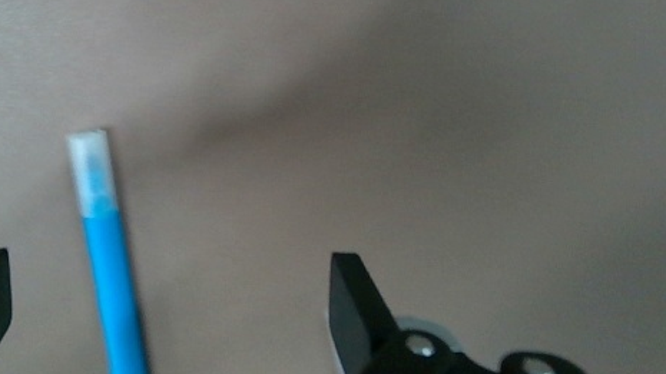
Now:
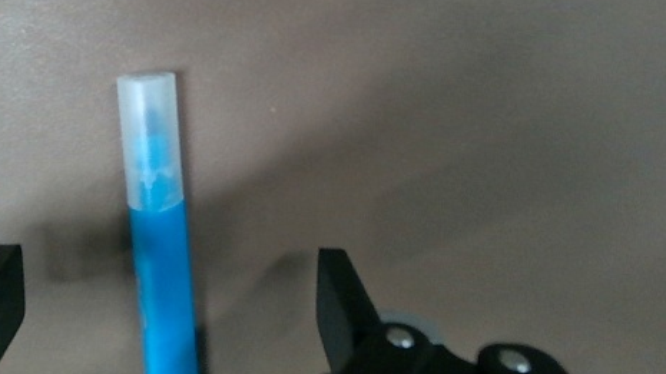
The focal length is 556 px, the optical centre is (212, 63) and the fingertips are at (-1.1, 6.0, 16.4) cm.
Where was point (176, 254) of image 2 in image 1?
[116, 248]
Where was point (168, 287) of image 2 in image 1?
[112, 271]
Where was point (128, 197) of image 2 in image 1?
[81, 210]
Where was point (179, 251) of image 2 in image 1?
[117, 246]
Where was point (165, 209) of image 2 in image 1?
[105, 217]
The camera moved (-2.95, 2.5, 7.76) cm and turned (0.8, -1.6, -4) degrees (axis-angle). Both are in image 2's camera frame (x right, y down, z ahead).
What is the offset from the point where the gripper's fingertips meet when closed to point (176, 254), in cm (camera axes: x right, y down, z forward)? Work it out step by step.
Same point in image 1: (116, 248)
Lens distortion: small
Corrected for the turn = (116, 248) rotated by (-0.8, 1.6, 4) degrees = (119, 249)
Disparity in x = 119 - 176 = -57 px
Pixels from centre = 119 - 212 = -93 px
Depth = (focal length * move right - pixels from centre * move ahead) / disparity = (556 * (-2.95) - (-93) * 7.76) / (-57) = (-1640.2 - (-721.68)) / (-57) = -918.52 / (-57) = 16.1 cm
Right of the camera = (x - centre x) * depth / focal length = (176 - 212) * 16.1 / 556 = -1.0 cm
Down from the camera = (y - centre y) * depth / focal length = (254 - 63) * 16.1 / 556 = 5.5 cm
From the fingertips = (right, down, depth) - fingertips = (-1.0, 5.5, 16.1) - (-1.1, 6.0, 16.4) = (0.1, -0.5, -0.3) cm
Between the fingers? yes
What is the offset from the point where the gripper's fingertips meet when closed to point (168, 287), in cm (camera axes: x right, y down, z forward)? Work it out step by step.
Same point in image 1: (112, 271)
Lens distortion: small
Corrected for the turn = (112, 271) rotated by (-0.8, 1.6, 4) degrees = (113, 272)
Disparity in x = 113 - 168 = -55 px
Pixels from centre = 113 - 212 = -99 px
Depth = (focal length * move right - pixels from centre * move ahead) / disparity = (556 * (-2.95) - (-99) * 7.76) / (-55) = (-1640.2 - (-768.24)) / (-55) = -871.96 / (-55) = 15.9 cm
Right of the camera = (x - centre x) * depth / focal length = (168 - 212) * 15.9 / 556 = -1.3 cm
Down from the camera = (y - centre y) * depth / focal length = (287 - 63) * 15.9 / 556 = 6.4 cm
From the fingertips = (right, down, depth) - fingertips = (-1.3, 6.4, 15.9) - (-1.1, 6.0, 16.4) = (-0.2, 0.4, -0.5) cm
Between the fingers? yes
